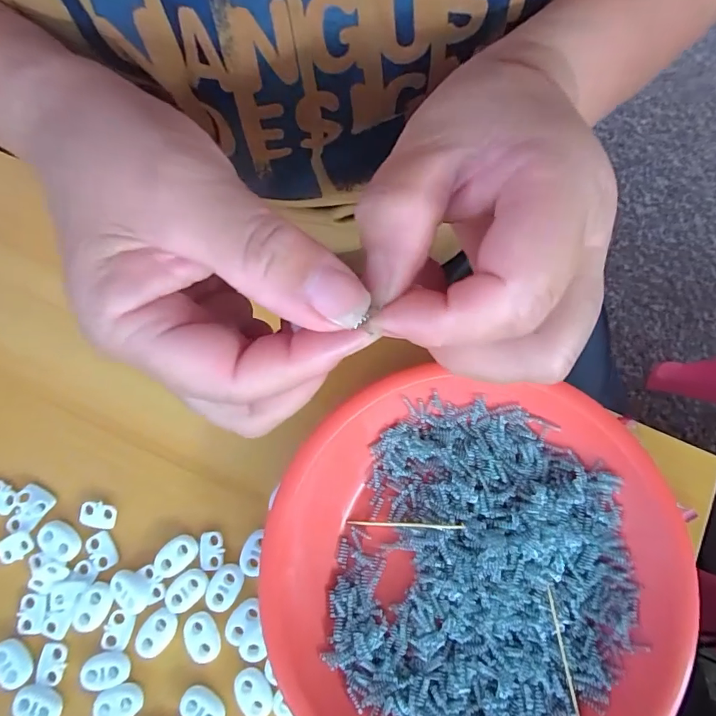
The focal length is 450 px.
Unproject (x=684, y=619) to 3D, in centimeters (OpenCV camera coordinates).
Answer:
(14.6, 11.7, 19.6)

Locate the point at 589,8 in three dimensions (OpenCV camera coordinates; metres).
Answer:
(0.090, -0.135, 0.166)

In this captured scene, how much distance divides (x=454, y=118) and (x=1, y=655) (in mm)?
309

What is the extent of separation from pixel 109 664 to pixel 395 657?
138mm

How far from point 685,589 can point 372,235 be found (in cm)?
21.5

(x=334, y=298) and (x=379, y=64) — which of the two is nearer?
(x=334, y=298)

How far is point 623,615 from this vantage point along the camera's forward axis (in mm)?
209

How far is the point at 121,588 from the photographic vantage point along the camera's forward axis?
0.754 ft

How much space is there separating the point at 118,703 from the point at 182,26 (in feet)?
0.967

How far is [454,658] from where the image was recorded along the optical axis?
0.213 meters

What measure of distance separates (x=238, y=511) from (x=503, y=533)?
13.6 cm

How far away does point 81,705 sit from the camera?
22.7 centimetres

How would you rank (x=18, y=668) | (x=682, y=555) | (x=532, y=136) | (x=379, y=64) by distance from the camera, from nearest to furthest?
1. (x=532, y=136)
2. (x=379, y=64)
3. (x=682, y=555)
4. (x=18, y=668)

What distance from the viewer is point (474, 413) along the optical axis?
9.13 inches

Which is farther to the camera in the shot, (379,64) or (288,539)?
(288,539)

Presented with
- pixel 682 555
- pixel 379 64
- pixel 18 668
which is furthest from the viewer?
pixel 18 668

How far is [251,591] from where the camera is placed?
0.232 metres

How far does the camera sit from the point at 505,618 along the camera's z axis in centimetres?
21.3

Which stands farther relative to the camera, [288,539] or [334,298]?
[288,539]

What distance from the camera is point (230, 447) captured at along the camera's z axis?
25.0 cm

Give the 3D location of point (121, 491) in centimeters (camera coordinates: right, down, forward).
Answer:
(-12.4, 7.0, 24.4)

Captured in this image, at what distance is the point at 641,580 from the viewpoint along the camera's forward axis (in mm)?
209

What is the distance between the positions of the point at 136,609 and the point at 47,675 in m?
0.053
